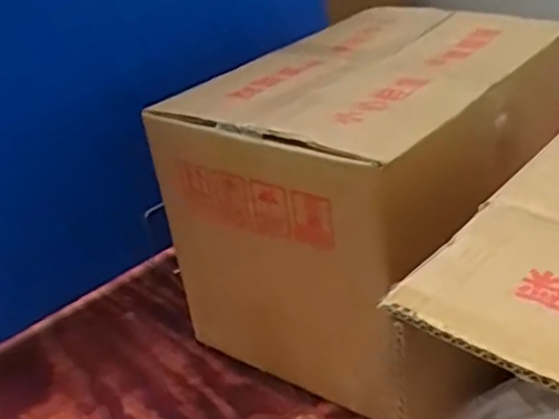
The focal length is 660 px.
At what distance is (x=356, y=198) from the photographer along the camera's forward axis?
47.7 centimetres

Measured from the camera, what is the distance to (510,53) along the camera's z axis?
62.0cm

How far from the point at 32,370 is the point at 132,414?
0.143m

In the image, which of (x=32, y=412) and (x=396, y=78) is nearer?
(x=396, y=78)

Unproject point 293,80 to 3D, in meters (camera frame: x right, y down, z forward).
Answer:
(0.014, -0.123, 0.622)

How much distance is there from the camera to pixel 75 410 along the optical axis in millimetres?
661

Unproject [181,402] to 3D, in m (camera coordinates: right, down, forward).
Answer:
(-0.093, 0.185, 0.651)

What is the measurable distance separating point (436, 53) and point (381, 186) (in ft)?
0.856

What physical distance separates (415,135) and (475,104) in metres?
0.089

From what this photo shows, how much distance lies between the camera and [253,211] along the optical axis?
0.553 m

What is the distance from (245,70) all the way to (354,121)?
0.190 meters

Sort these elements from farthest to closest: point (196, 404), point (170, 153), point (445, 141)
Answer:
point (196, 404) > point (170, 153) > point (445, 141)

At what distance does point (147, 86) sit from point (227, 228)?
0.212 metres

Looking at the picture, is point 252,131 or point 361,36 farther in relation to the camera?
point 361,36

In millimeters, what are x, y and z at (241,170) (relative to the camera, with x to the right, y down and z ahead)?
(-30, -32, 540)

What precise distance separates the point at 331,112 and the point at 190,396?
0.320 meters

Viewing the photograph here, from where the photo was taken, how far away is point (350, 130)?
0.498 metres

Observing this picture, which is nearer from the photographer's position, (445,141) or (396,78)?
(445,141)

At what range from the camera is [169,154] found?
587 millimetres

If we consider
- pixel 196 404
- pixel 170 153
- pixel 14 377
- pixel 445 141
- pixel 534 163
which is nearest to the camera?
pixel 534 163

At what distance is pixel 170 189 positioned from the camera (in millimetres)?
615

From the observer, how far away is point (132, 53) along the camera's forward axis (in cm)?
63.5

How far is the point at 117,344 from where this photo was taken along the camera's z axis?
73.1 cm
